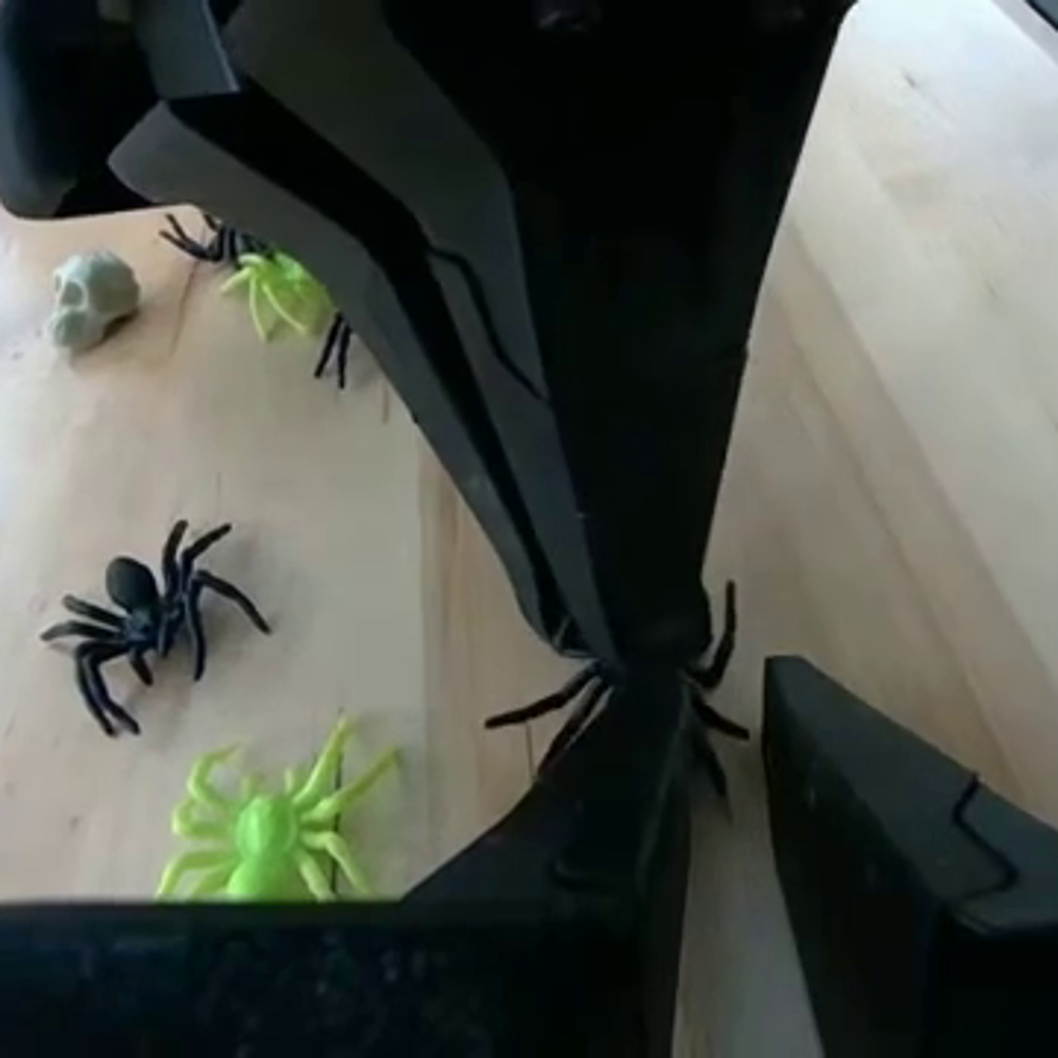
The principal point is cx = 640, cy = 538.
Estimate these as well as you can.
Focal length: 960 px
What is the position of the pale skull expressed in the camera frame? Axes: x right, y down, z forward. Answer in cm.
-10.0, -4.5, 17.4

